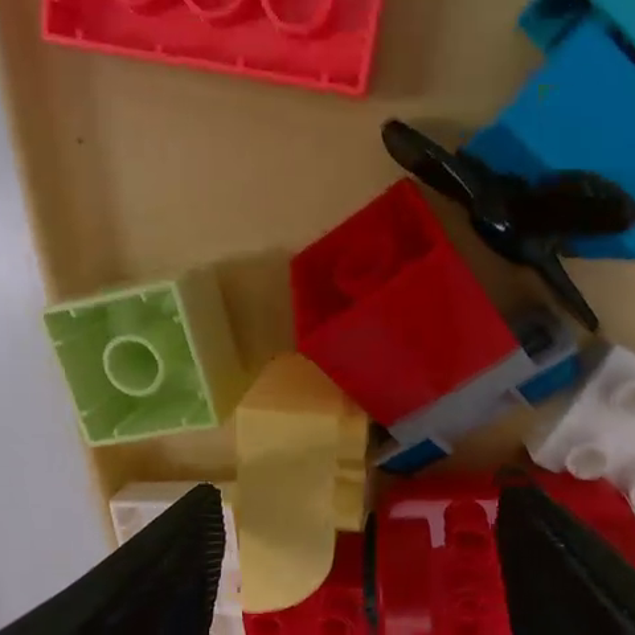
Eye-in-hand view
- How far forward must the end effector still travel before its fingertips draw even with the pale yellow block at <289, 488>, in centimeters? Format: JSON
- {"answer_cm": 1}
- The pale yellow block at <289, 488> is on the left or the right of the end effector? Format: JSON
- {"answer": "left"}
